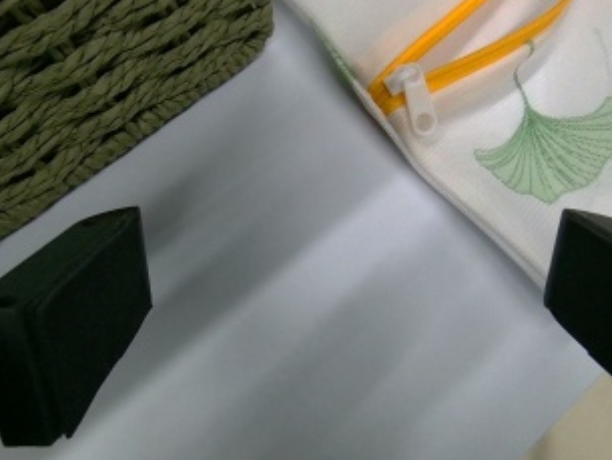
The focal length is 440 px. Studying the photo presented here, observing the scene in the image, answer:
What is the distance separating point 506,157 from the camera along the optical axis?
0.485 feet

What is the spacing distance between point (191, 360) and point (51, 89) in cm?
8.0

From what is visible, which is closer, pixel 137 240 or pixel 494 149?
pixel 137 240

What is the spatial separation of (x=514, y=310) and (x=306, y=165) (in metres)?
0.081

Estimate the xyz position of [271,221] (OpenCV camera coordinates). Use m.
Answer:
(-0.011, -0.003, 0.138)

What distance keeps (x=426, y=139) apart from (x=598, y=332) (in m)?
0.086

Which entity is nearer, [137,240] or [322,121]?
[137,240]

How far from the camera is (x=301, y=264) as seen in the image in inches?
5.36

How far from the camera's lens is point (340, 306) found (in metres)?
0.134

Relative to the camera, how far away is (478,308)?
136 millimetres

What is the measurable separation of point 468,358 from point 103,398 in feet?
0.355

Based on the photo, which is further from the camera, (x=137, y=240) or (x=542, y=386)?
(x=542, y=386)

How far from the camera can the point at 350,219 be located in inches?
5.51

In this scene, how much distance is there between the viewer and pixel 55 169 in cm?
12.1

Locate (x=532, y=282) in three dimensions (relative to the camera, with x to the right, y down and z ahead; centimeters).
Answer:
(7.3, 1.7, 13.8)

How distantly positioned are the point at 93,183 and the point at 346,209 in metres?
0.080

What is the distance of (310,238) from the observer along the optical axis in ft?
0.453

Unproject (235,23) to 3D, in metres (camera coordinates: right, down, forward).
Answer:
(-0.021, -0.061, 0.127)

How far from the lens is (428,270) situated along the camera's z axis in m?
0.138

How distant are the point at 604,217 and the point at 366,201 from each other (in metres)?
0.071

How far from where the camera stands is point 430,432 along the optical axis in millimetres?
127
